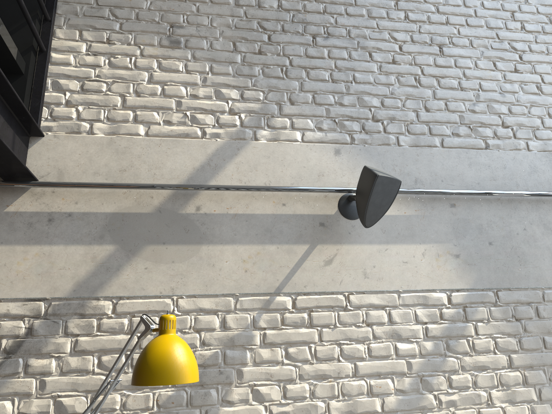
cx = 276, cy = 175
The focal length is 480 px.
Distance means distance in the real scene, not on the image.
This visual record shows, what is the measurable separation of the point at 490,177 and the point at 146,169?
6.16 feet

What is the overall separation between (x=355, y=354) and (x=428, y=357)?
1.21 feet

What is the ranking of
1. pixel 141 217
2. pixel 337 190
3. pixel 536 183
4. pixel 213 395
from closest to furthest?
pixel 213 395, pixel 141 217, pixel 337 190, pixel 536 183

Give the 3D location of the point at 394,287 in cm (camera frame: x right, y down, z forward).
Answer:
(59, 56, 238)

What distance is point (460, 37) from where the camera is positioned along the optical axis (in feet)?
9.83

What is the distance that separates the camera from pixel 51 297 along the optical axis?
2080 millimetres

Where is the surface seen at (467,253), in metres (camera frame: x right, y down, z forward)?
(1.01, 0.41, 2.51)

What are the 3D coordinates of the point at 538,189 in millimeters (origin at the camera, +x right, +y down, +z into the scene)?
(1500, 77, 2722)

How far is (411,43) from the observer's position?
291 centimetres

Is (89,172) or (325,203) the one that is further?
(325,203)

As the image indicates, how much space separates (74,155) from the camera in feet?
7.56

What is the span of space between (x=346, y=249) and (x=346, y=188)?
0.31 m

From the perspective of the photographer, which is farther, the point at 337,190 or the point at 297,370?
the point at 337,190

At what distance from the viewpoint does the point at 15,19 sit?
7.75 feet

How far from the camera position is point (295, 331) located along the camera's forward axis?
222 cm

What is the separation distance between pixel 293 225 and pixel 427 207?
29.4 inches

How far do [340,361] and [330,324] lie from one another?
17 centimetres

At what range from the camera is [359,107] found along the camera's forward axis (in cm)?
270

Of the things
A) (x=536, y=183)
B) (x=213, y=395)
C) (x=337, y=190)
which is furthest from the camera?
(x=536, y=183)

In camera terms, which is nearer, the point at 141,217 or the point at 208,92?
the point at 141,217

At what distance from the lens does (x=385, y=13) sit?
2954 millimetres

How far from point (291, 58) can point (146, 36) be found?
0.81 m

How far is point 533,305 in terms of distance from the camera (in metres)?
2.49
